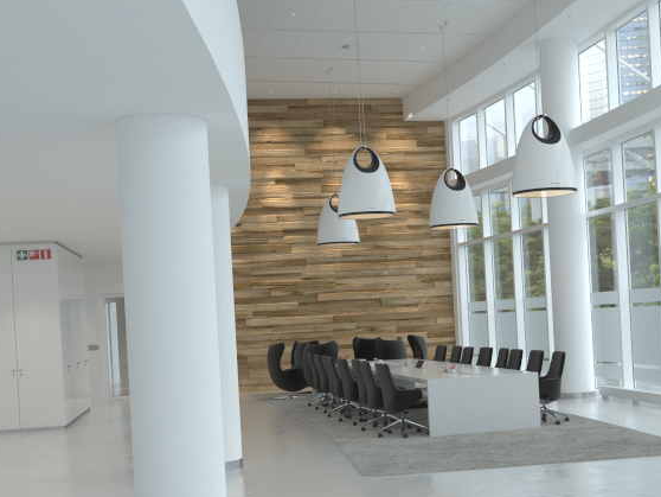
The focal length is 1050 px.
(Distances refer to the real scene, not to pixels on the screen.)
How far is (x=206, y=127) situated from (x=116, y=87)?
4.09 feet

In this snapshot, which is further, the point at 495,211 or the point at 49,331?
the point at 495,211

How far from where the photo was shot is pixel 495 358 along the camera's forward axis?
909 inches

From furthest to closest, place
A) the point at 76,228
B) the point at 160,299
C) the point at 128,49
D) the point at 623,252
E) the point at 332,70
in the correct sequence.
1. the point at 332,70
2. the point at 623,252
3. the point at 76,228
4. the point at 160,299
5. the point at 128,49

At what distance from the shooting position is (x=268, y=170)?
24.6 meters

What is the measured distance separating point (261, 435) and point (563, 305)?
6002 millimetres

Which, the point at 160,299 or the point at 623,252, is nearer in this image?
the point at 160,299

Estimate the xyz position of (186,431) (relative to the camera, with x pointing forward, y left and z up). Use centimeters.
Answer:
(752, 102, -130)

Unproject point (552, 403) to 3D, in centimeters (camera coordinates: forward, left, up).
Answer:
(1682, -362, -253)

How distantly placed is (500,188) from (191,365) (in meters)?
15.9

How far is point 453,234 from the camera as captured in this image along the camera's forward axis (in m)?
24.8

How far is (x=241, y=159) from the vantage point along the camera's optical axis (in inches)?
392

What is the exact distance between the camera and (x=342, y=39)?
777 inches

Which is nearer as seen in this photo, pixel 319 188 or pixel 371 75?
pixel 371 75

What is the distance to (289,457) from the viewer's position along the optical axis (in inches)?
478

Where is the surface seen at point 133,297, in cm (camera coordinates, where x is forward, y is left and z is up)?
(766, 141, -35)

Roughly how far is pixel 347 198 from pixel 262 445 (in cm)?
405

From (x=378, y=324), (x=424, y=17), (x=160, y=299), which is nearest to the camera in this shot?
(x=160, y=299)

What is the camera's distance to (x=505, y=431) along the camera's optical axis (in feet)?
43.6

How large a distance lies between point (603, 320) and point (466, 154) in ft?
24.9

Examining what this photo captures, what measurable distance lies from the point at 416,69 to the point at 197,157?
15061mm

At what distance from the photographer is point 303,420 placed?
16.5m

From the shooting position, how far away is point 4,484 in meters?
11.4
